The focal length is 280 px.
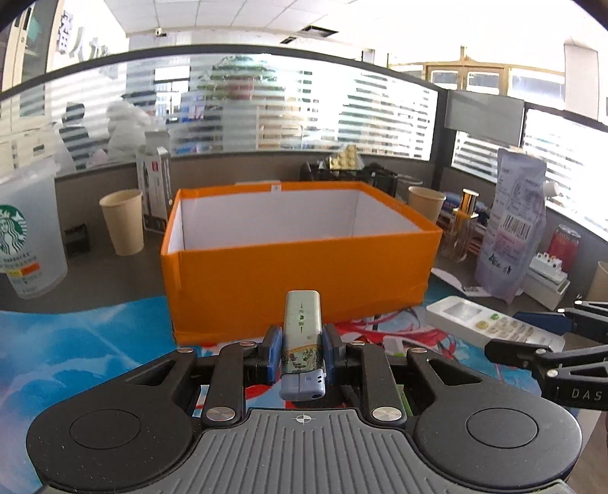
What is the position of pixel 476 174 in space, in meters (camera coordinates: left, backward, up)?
(-0.434, -0.601, 0.221)

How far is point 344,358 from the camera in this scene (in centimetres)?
9.8

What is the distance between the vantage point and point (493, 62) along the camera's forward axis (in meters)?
2.678

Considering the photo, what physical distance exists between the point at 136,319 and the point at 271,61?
1.630 feet

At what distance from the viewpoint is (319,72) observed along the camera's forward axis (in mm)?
486

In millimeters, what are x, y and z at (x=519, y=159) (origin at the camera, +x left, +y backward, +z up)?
(-315, -308, 151)

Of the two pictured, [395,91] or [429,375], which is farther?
[395,91]

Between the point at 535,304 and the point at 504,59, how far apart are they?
4.416 meters

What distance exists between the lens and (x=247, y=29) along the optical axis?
11.542ft

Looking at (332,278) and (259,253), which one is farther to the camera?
(332,278)

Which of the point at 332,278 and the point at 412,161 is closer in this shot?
the point at 332,278

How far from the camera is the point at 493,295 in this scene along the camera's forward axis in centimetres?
36.6

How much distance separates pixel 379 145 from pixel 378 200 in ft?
0.948

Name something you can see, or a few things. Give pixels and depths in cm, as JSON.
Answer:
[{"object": "open orange cardboard box", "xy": [300, 258], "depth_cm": 24.3}, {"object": "bench", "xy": [114, 277], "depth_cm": 34.4}, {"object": "beige paper cup", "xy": [124, 222], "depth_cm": 37.1}, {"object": "printed mat", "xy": [76, 342], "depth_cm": 22.7}, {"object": "slim pale lighter", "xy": [303, 342], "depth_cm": 12.7}]

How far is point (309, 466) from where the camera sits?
1.73 inches

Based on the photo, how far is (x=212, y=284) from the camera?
0.230 metres

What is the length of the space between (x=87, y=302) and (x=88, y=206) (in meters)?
0.250

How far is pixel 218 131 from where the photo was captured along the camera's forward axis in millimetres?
478
